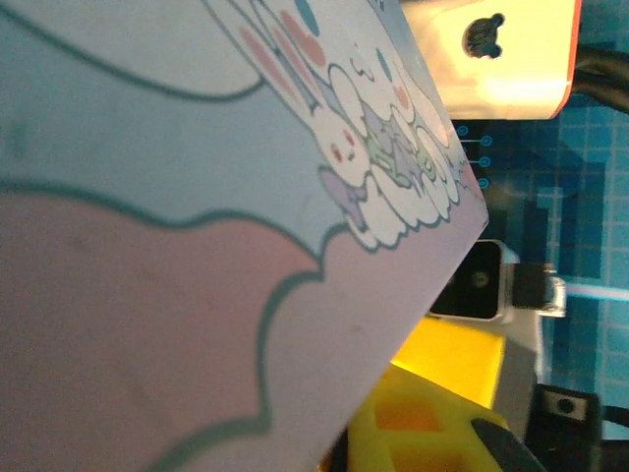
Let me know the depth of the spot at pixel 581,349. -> Roughly 535 millimetres
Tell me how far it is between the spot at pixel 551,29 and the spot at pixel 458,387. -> Roughly 409 millimetres
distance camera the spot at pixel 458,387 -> Roughly 113 millimetres
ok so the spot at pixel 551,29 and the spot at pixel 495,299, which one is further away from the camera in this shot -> The spot at pixel 551,29
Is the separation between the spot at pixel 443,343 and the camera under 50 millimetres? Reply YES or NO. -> NO
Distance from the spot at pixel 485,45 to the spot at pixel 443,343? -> Roughly 392 millimetres
